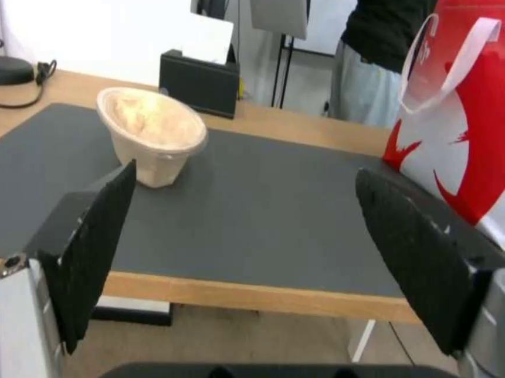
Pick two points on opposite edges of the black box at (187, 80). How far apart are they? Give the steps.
Real size: about 19.6 cm
Opposite edges: (160, 74), (237, 92)
Size in pixels = sqrt((237 - 160)^2 + (92 - 74)^2) = 79 px
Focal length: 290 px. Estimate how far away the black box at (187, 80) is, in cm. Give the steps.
Distance from the camera = focal length * real size / size in pixels = 290 * 19.6 / 79 = 71.9 cm
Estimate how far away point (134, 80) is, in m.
0.879
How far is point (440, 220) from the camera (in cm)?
8.9
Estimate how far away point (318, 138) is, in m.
0.737
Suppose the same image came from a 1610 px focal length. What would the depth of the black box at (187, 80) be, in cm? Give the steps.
Distance from the camera = focal length * real size / size in pixels = 1610 * 19.6 / 79 = 399.4 cm
